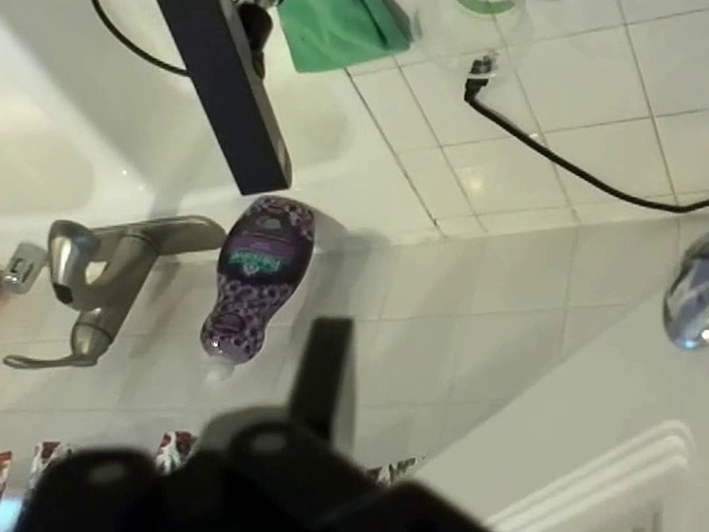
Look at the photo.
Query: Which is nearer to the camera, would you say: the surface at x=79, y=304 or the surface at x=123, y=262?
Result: The surface at x=79, y=304
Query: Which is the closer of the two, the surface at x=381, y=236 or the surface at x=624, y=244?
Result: The surface at x=624, y=244
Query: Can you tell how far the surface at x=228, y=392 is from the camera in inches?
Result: 43.2 inches
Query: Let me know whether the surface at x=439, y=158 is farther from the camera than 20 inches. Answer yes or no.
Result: Yes
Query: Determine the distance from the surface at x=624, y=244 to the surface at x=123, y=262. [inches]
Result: 25.7 inches
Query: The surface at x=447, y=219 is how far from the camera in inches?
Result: 41.7 inches
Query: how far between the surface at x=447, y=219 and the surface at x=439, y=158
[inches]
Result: 4.0 inches
